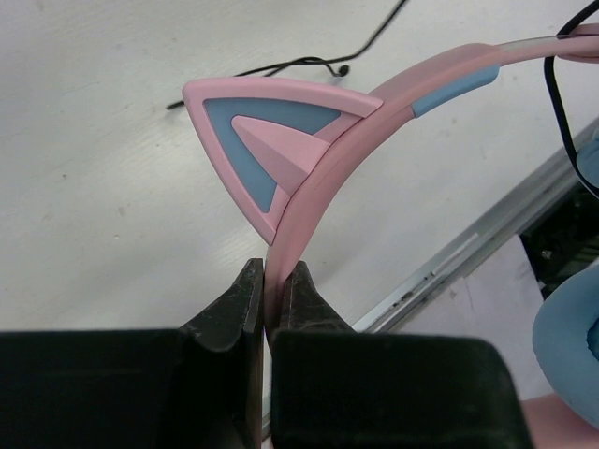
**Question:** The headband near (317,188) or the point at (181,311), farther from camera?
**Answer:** The point at (181,311)

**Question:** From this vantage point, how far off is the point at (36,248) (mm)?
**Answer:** 260 millimetres

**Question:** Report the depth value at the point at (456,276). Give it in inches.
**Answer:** 15.6 inches

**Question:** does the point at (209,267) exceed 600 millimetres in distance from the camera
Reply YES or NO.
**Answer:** NO

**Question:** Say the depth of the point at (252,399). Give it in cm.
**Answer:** 8.3 centimetres

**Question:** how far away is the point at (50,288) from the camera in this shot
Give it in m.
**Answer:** 0.265 metres

